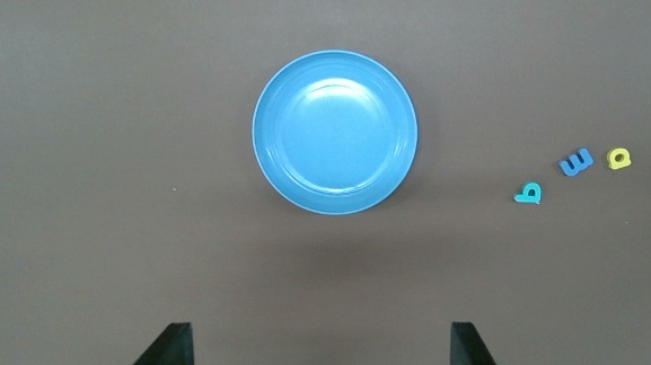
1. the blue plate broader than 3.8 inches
yes
